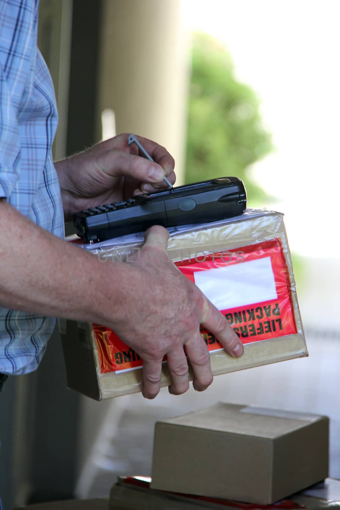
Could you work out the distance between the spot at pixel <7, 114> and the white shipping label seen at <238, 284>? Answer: roughly 13.1 inches
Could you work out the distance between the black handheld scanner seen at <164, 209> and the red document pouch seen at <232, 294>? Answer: roughly 5.0 inches
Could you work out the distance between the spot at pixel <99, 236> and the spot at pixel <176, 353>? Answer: roughly 6.3 inches
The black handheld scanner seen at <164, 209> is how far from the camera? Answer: Its depth is about 34.8 inches.
